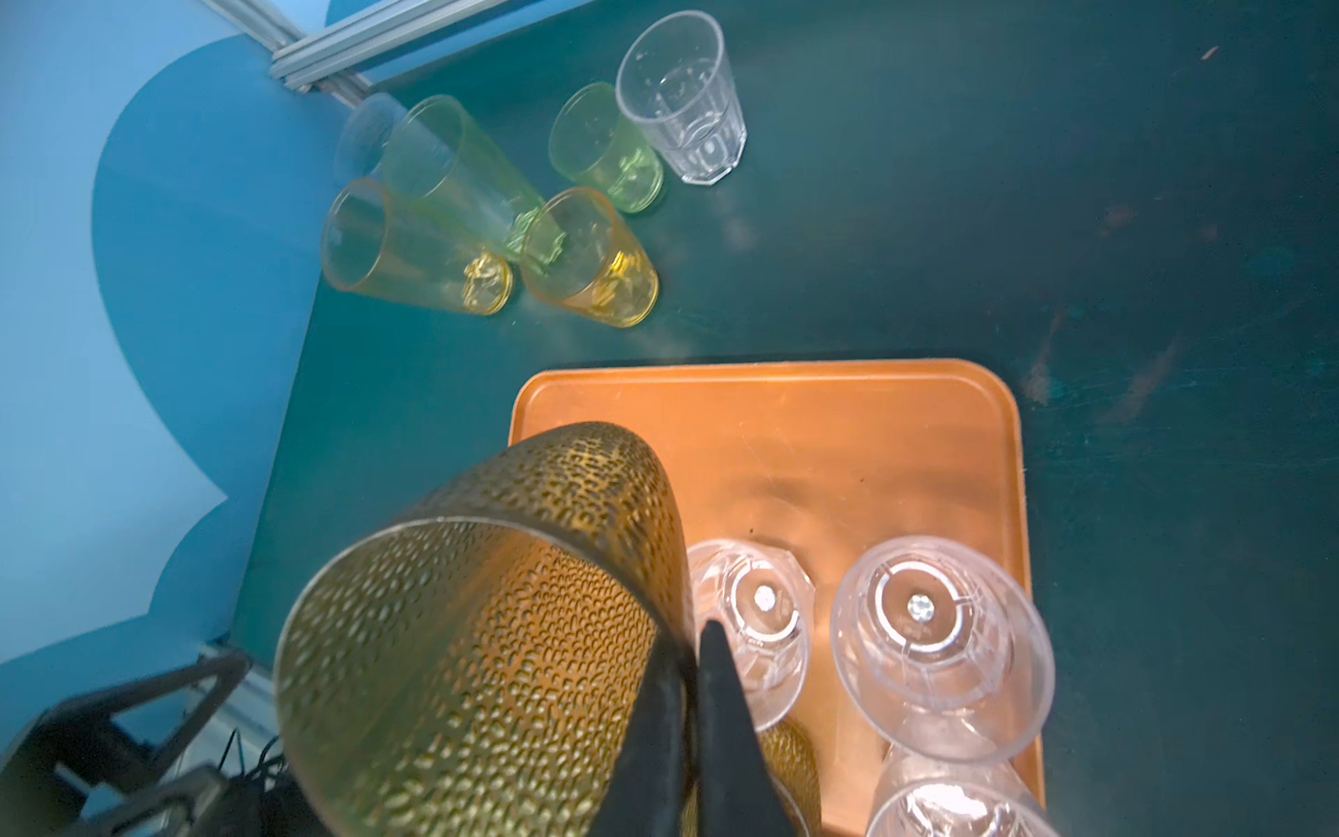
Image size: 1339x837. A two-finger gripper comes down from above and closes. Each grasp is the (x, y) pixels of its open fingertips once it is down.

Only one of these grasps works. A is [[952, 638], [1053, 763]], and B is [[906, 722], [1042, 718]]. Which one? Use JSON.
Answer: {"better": "A", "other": "finger_hits_object"}

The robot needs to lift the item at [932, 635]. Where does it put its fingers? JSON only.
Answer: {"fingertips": [[833, 670], [934, 515]]}

